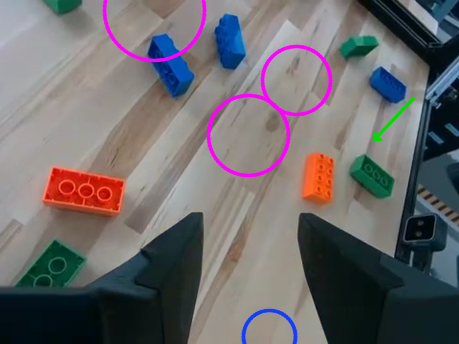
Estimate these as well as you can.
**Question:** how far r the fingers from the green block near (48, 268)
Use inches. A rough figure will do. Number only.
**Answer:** 9

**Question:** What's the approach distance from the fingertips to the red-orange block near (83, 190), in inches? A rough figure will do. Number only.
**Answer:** 6

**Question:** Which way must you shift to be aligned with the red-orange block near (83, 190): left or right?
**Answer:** left

